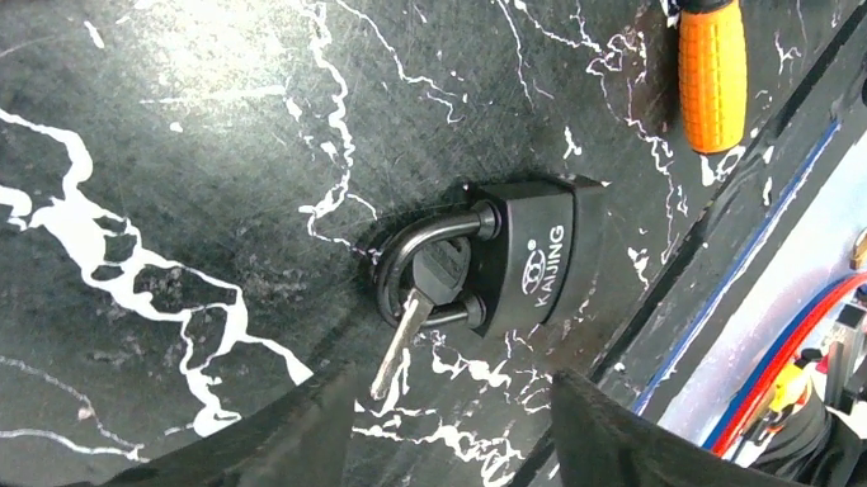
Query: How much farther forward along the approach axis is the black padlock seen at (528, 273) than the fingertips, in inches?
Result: 1.9
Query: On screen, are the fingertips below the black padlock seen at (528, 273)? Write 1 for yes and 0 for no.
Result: 1
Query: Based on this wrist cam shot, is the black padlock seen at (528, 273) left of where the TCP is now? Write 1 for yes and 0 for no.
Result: 0
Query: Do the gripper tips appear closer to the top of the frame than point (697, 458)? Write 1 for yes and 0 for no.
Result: 1
